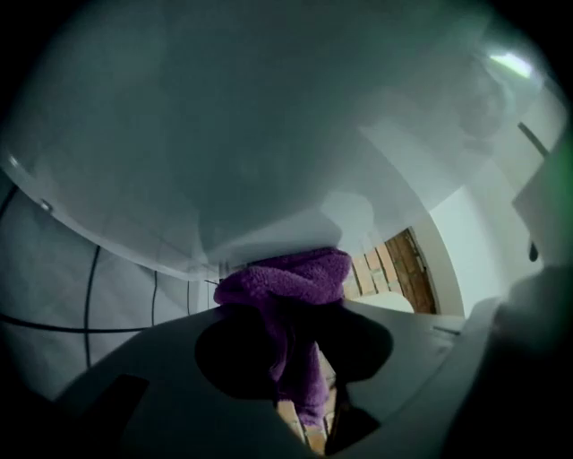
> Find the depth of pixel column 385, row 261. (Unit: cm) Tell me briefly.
The depth is 39.8 cm.
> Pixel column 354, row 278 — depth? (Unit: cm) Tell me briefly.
The depth is 35.9 cm.
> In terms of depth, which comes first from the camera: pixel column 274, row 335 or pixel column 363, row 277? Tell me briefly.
Pixel column 274, row 335 sits closer.
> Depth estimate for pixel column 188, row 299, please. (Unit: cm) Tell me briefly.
Its depth is about 15.1 cm.
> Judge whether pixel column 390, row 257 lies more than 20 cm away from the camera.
Yes.
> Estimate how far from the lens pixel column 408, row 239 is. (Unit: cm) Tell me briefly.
Close to 45.4 cm.
